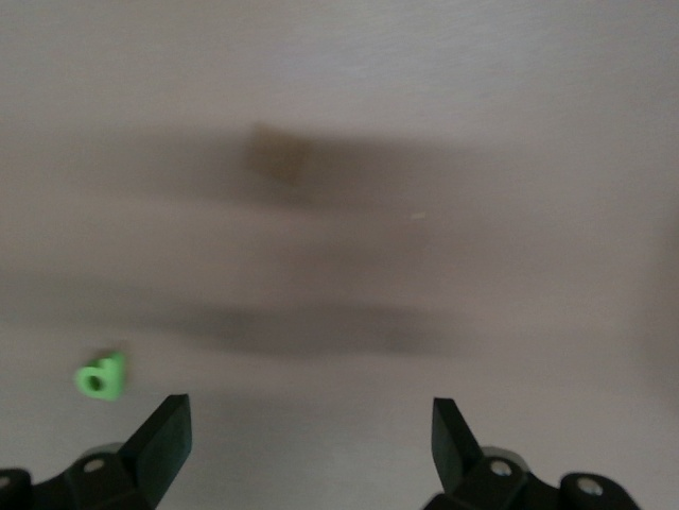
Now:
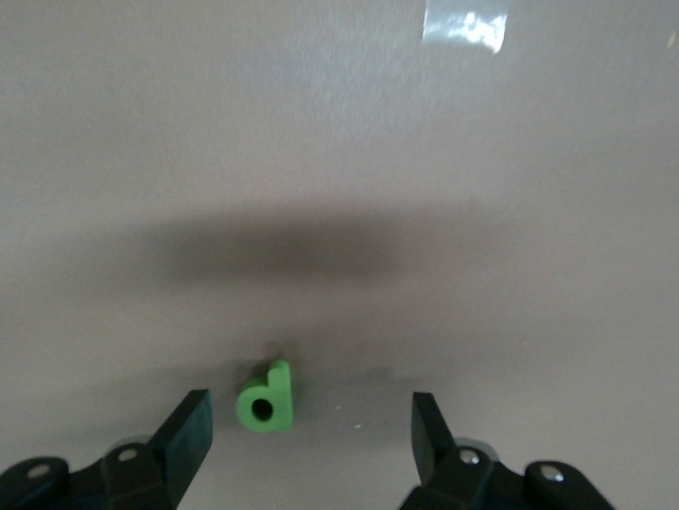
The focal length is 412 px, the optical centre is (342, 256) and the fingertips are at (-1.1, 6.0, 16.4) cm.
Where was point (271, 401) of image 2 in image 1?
[103, 378]
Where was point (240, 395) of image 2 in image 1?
[80, 370]
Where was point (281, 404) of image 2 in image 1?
[113, 381]
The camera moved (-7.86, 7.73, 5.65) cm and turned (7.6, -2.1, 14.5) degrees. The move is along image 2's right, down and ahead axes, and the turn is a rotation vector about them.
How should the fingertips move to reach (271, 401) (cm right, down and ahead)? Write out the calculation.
Match in image 1: (103, 378)
Lens distortion: small
Without the rotation = (103, 378) rotated by (-7.6, 2.1, -14.5) degrees = (156, 494)
Shift in x = 156 - 271 = -115 px
Pixels from centre = 156 - 342 = -186 px
Depth = (focal length * move right - pixels from centre * move ahead) / shift = (412 * (-7.86) - (-186) * 5.65) / (-115) = (-3238.32 - (-1050.9)) / (-115) = -2187.42 / (-115) = 19.0 cm
Right of the camera = (x - centre x) * depth / focal length = (271 - 342) * 19.0 / 412 = -3.3 cm
Down from the camera = (y - centre y) * depth / focal length = (401 - 256) * 19.0 / 412 = 6.7 cm
From the fingertips = (right, down, depth) - fingertips = (-3.3, 6.7, 19.0) - (-1.1, 6.0, 16.4) = (-2.2, 0.7, 2.6) cm
If I closed now, would that point be between the fingertips? no
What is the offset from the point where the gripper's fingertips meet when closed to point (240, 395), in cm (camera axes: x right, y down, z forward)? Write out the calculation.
Match in image 1: (80, 370)
Lens distortion: small
Without the rotation = (80, 370) rotated by (-7.6, 2.1, -14.5) degrees = (131, 492)
Shift in x = 131 - 240 = -109 px
Pixels from centre = 131 - 342 = -211 px
Depth = (focal length * move right - pixels from centre * move ahead) / shift = (412 * (-7.86) - (-211) * 5.65) / (-109) = (-3238.32 - (-1192.15)) / (-109) = -2046.17 / (-109) = 18.8 cm
Right of the camera = (x - centre x) * depth / focal length = (240 - 342) * 18.8 / 412 = -4.7 cm
Down from the camera = (y - centre y) * depth / focal length = (395 - 256) * 18.8 / 412 = 6.3 cm
From the fingertips = (right, down, depth) - fingertips = (-4.7, 6.3, 18.8) - (-1.1, 6.0, 16.4) = (-3.6, 0.3, 2.4) cm
If I closed now, would that point be between the fingertips? no
